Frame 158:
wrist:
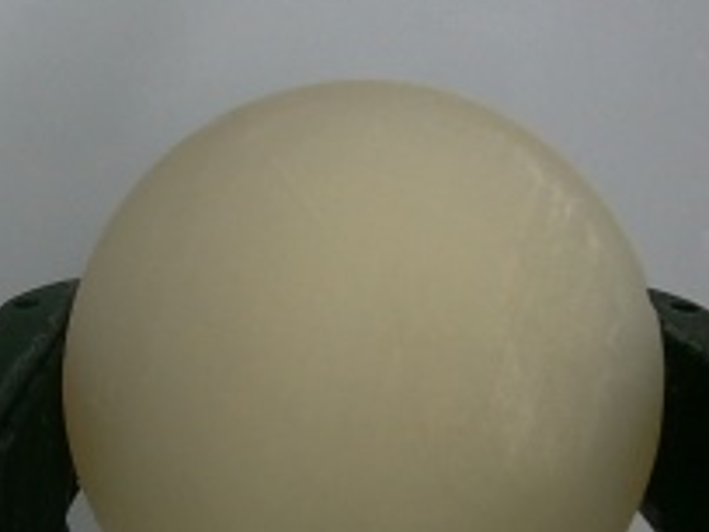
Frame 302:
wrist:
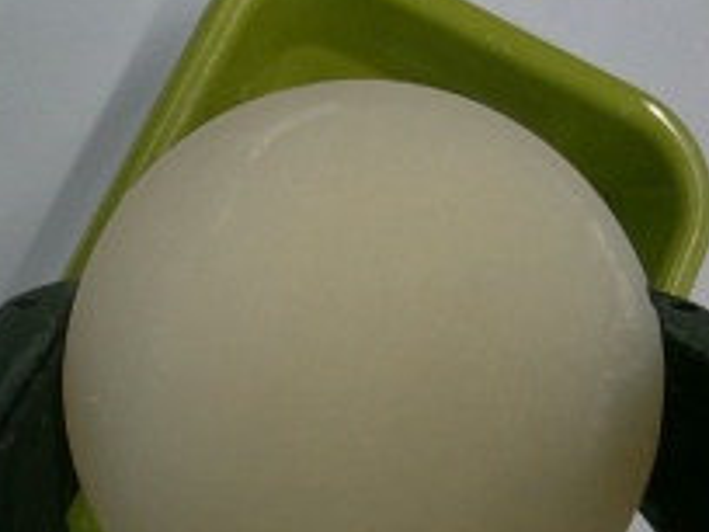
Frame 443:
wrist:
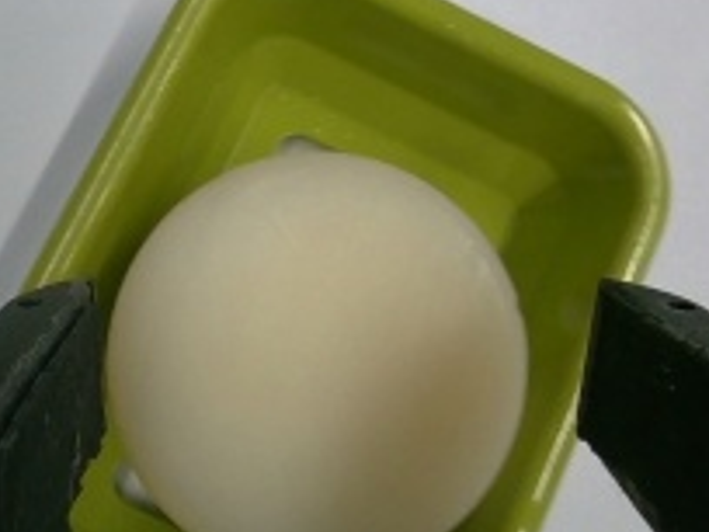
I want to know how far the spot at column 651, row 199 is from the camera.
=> Depth: 13.4cm.
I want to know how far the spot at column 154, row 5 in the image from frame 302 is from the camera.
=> Approximately 15.6cm.
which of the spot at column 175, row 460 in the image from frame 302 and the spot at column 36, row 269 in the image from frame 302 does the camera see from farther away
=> The spot at column 36, row 269 in the image from frame 302 is further away.
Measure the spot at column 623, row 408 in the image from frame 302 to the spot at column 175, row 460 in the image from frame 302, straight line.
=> Roughly 4.6cm in a straight line.
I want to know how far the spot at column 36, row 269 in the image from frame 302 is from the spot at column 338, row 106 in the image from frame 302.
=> Estimated: 9.2cm.
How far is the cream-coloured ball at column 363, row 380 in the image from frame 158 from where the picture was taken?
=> Around 7.4cm.
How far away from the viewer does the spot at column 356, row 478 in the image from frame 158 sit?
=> Around 7.4cm.
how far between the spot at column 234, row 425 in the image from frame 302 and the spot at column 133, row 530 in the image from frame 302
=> It's about 1.6cm.
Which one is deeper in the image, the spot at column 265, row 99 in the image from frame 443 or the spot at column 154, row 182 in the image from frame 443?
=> The spot at column 265, row 99 in the image from frame 443 is further.
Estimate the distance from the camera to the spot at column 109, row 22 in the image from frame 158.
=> It's 15.8cm away.
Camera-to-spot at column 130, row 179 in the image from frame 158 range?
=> It's roughly 15.3cm from the lens.
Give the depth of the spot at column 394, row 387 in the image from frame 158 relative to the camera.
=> Maybe 7.4cm.
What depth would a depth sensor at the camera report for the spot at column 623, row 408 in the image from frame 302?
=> Depth: 7.9cm.
